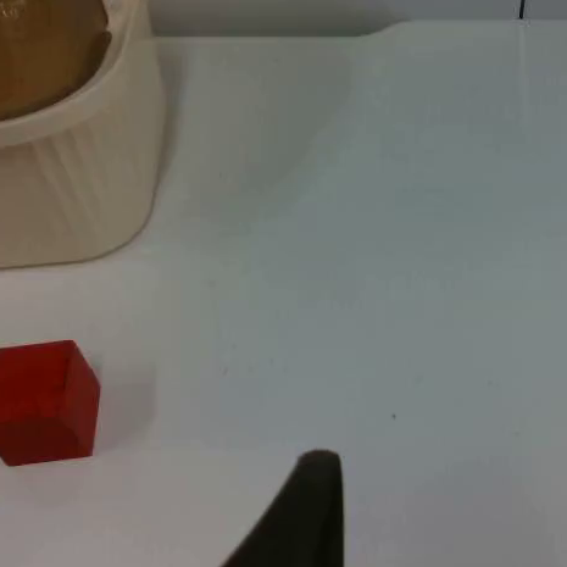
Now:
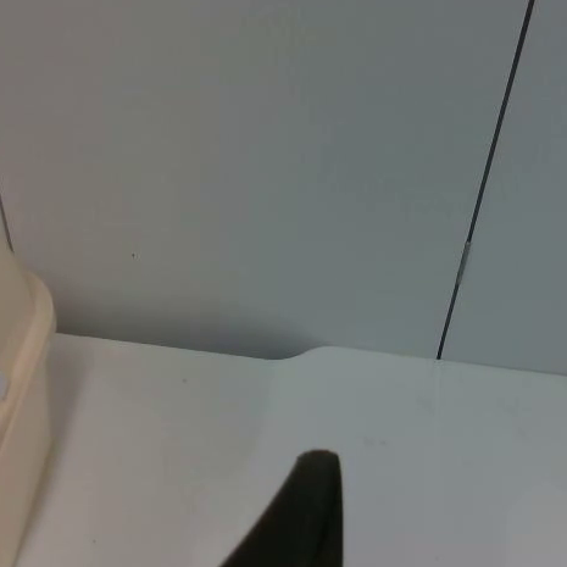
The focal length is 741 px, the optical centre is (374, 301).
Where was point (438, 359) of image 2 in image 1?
[521, 18]
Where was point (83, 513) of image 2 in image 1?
[205, 160]
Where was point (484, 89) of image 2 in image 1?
out of view
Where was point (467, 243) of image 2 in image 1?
out of view
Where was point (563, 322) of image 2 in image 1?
out of view
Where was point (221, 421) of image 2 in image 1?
[315, 88]
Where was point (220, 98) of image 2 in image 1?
out of view
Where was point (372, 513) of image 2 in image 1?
[467, 139]
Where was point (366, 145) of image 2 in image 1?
out of view
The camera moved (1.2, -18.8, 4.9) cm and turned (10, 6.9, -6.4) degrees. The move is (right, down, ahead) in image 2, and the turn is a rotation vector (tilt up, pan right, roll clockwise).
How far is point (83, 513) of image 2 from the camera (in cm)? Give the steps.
In image 1: (205, 160)
Lens distortion: small
With the camera's turn undone = (205, 160) rotated by (-10, -6.9, 6.4) degrees = (123, 265)
Shift in y = 265 - 513 = -248 px
Pixels from centre = 265 - 301 = -36 px
Depth = (focal length * move down - pixels from centre * move ahead) / shift = (741 * (-18.8) - (-36) * 4.9) / (-248) = (-13930.8 - (-176.4)) / (-248) = -13754.4 / (-248) = 55.5 cm
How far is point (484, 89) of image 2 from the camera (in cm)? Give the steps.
In image 1: out of view, so can't triangulate
Depth by eye: about 52.7 cm
